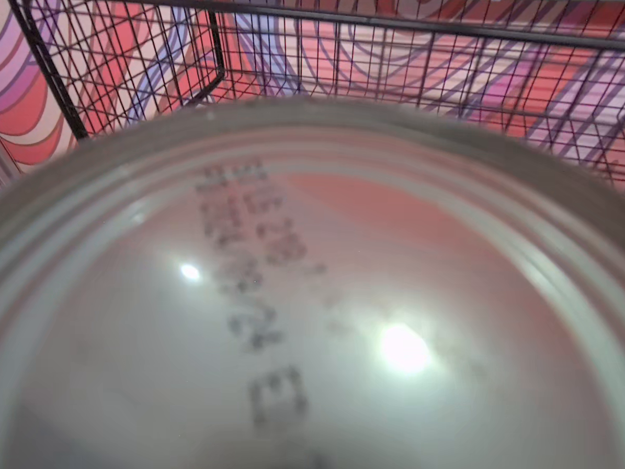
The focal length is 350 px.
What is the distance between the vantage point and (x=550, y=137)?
0.977 ft

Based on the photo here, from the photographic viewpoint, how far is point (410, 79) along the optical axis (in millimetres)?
300

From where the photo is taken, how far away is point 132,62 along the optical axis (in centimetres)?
35.9

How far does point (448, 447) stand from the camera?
0.060 m

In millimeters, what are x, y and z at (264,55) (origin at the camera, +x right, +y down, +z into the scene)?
(-45, -151, 322)

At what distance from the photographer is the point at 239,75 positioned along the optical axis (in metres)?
0.338

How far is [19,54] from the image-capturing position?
0.399 metres

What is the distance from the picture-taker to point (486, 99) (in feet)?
0.965

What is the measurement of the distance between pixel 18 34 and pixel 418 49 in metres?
0.436

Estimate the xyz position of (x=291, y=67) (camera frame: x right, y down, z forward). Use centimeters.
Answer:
(-2.1, -14.0, 32.2)

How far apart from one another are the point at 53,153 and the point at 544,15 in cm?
58.0

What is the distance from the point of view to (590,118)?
28.2 centimetres

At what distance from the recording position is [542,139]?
30.1 cm

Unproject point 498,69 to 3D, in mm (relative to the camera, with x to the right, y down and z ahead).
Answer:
(137, -114, 280)

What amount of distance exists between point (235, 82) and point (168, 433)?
331 mm
